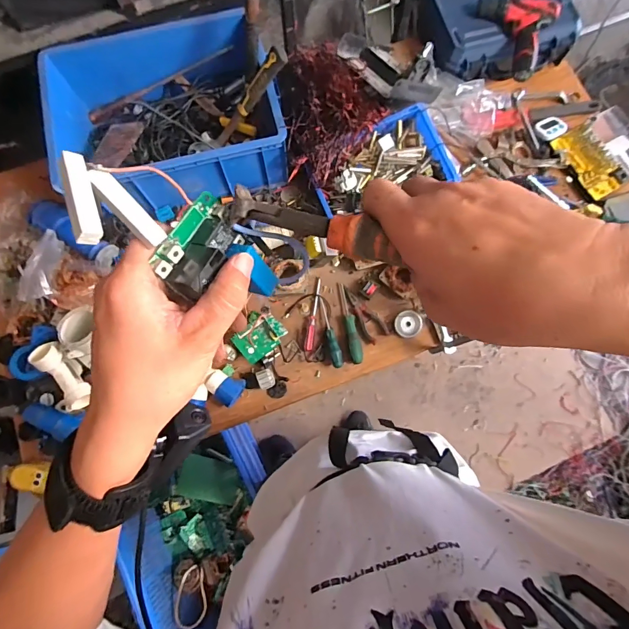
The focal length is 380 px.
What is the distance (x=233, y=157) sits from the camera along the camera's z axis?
0.82 meters

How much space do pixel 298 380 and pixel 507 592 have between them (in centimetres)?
63.9

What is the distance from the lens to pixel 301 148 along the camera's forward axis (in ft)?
2.68

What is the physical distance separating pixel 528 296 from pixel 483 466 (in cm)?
157.6

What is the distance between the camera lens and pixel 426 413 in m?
1.51

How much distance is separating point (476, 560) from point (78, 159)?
1.226 feet

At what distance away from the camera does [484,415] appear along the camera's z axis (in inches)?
61.68

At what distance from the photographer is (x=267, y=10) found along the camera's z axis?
1165mm

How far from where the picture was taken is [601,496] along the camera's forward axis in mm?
1549

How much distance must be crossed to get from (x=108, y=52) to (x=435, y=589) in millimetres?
1240

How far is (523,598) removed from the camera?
248 millimetres

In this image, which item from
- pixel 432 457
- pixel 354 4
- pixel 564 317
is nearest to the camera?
pixel 564 317

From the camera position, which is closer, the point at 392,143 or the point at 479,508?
the point at 479,508

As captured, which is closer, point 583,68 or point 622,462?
point 622,462

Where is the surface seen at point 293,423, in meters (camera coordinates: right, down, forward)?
(-0.084, 0.431, 1.524)

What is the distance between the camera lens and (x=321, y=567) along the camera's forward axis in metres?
0.34

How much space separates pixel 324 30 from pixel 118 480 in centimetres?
157.4

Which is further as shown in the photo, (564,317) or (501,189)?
(501,189)

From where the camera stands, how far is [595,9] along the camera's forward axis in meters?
1.76

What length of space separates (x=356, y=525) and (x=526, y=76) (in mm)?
1071

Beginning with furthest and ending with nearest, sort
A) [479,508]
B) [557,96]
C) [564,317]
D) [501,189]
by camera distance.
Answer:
1. [557,96]
2. [479,508]
3. [501,189]
4. [564,317]

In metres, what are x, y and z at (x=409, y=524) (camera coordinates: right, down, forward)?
(0.088, 0.196, 0.358)

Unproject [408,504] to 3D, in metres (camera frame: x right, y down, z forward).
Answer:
(0.096, 0.195, 0.394)
